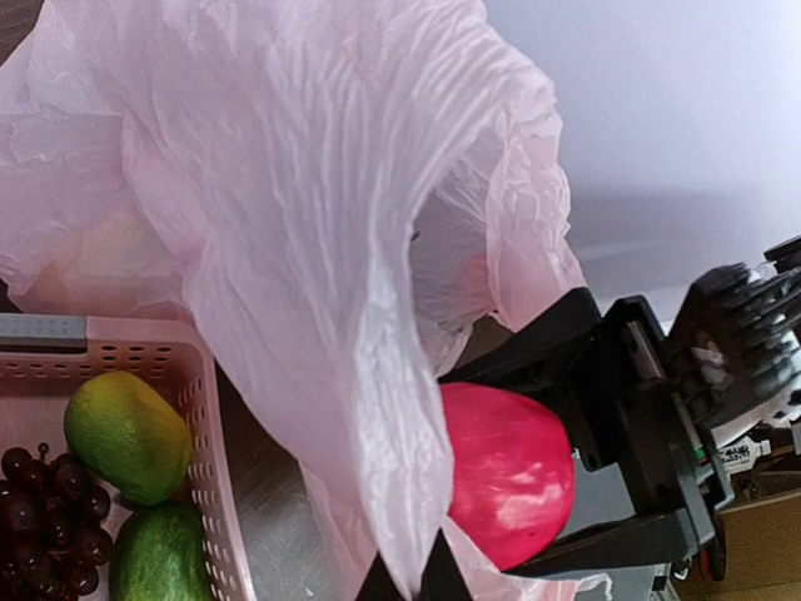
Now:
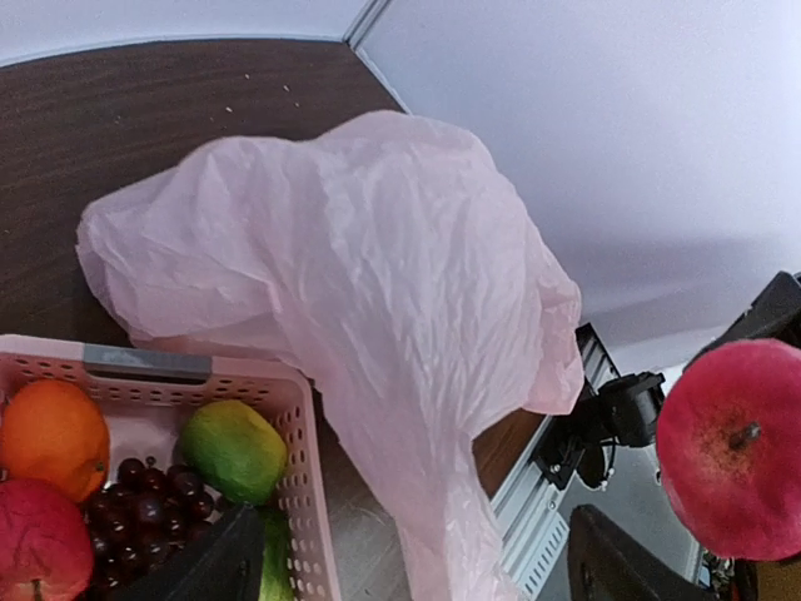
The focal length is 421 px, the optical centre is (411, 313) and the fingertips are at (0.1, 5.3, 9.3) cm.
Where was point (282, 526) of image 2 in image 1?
[193, 527]
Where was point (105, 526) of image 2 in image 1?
out of view
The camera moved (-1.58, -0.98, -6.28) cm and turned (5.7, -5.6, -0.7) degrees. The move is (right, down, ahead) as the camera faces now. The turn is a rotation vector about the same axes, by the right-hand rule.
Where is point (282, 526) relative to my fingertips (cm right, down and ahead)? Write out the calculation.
Match in image 1: (193, 527)
Lens distortion: too large to triangulate
Estimated depth ≈ 25.0 cm
Right of the camera ≈ -8.7 cm
Down from the camera ≈ 14.4 cm
From the fingertips = (right, down, depth) − fingertips = (-8.7, 14.4, 25.0) − (0.1, 5.3, 9.3) = (-8.8, 9.1, 15.7) cm
Would the fingertips close on that exact spot? no
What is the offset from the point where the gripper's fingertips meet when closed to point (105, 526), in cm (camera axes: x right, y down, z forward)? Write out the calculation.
Match in image 1: out of view, so can't triangulate
Estimated depth ≈ 17.0 cm
Right of the camera ≈ -16.9 cm
Down from the camera ≈ 11.8 cm
From the fingertips = (right, down, depth) − fingertips = (-16.9, 11.8, 17.0) − (0.1, 5.3, 9.3) = (-17.0, 6.5, 7.7) cm
Would the fingertips close on that exact spot? no
